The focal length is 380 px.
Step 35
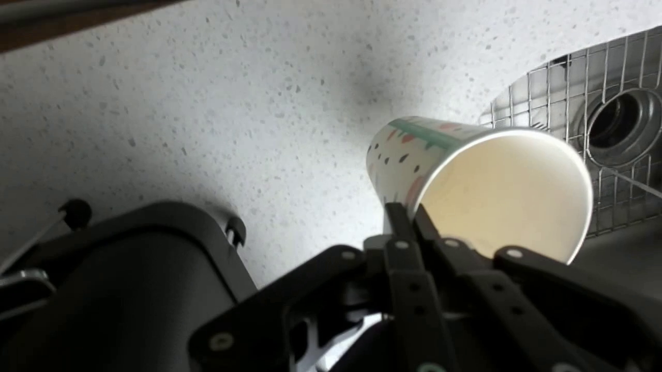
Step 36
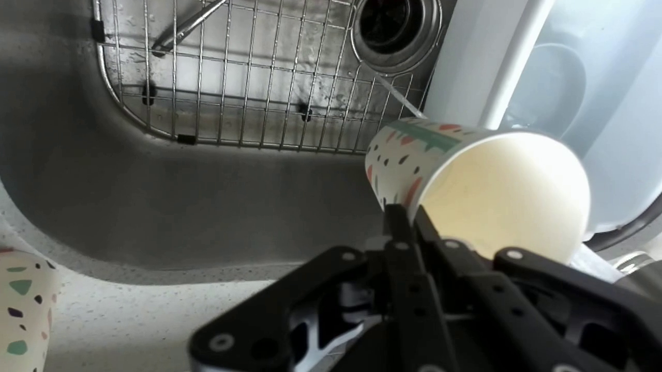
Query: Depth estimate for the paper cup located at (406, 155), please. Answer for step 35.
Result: The estimated depth of the paper cup located at (406, 155) from the camera is 0.185m.
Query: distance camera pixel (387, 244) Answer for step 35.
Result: Pixel (387, 244) is at a depth of 0.128m.
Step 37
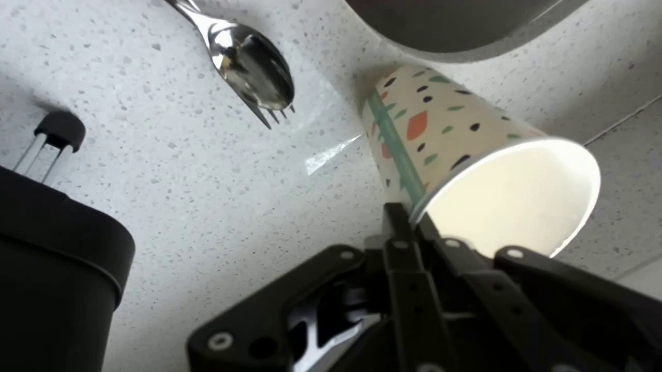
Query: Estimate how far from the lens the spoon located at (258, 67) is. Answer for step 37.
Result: By my estimate, the spoon located at (258, 67) is 0.186m from the camera.
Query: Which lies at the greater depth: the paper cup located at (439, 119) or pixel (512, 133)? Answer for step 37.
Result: Of the paper cup located at (439, 119) and pixel (512, 133), the camera is farther from the paper cup located at (439, 119).
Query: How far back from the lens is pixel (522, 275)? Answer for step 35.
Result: Relative to the camera, pixel (522, 275) sits at a depth of 0.113m.
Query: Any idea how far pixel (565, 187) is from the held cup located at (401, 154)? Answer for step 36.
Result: The straight-line distance between pixel (565, 187) and the held cup located at (401, 154) is 0.076m.
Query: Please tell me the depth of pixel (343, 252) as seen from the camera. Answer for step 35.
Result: Along the camera's viewing axis, pixel (343, 252) is 0.119m out.
